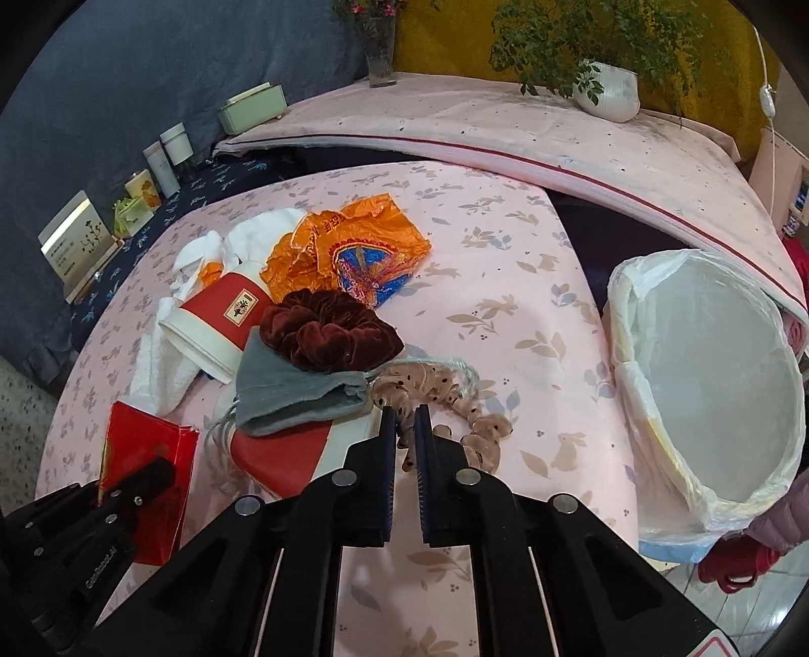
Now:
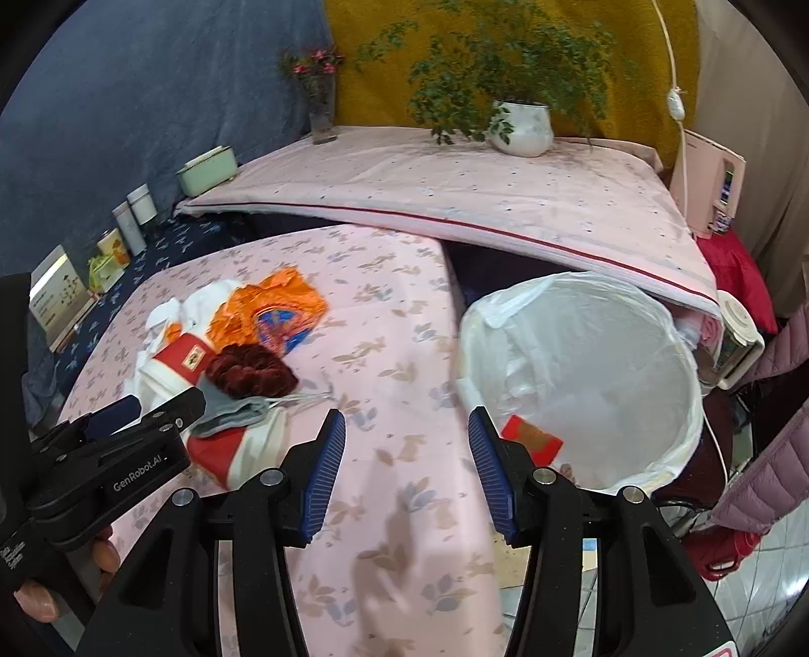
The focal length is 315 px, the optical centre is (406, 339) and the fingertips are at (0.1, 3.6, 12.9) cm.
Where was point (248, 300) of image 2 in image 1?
[323, 231]
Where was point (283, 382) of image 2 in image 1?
[387, 349]
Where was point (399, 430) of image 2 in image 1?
[551, 426]
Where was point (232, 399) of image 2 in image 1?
[306, 373]
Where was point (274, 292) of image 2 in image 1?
[359, 225]
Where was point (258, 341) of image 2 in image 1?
[339, 287]
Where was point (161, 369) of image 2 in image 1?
[192, 323]
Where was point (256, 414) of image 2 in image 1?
[351, 401]
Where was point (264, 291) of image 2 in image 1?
[345, 222]
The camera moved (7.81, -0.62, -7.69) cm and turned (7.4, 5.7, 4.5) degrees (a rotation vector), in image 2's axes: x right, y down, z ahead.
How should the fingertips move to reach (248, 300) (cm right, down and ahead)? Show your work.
In image 1: (323, 231)
Lens distortion: too large to triangulate
Estimated depth ~ 30.1 cm
Right of the camera ~ -16.8 cm
Down from the camera ~ -4.2 cm
Offset = (right, down, depth) - fingertips = (-16.8, -4.2, 30.1) - (0.1, 3.6, 12.9) = (-16.9, -7.8, 17.2) cm
Between the fingers? no
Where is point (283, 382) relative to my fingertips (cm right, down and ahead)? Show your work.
In image 1: (387, 349)
Lens distortion: too large to triangulate
Estimated depth ~ 25.4 cm
Right of the camera ~ -10.5 cm
Down from the camera ~ 3.7 cm
Offset = (right, down, depth) - fingertips = (-10.5, 3.7, 25.4) - (0.1, 3.6, 12.9) = (-10.6, 0.1, 12.5) cm
Between the fingers? no
